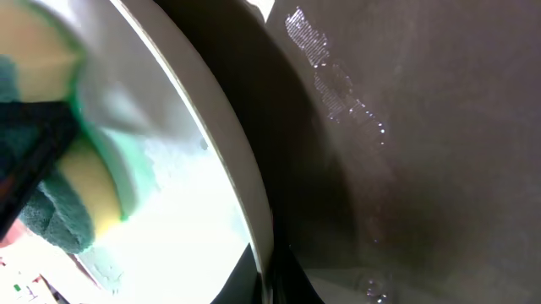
sensor-to-sponge at (60,203) distance (inches):
4.8
depth of the point at (319,37) (inches):
2.4
point-to-point distance the point at (201,86)–the sponge at (60,203) (inches):
3.9
range to the point at (313,178) (inches):
3.0
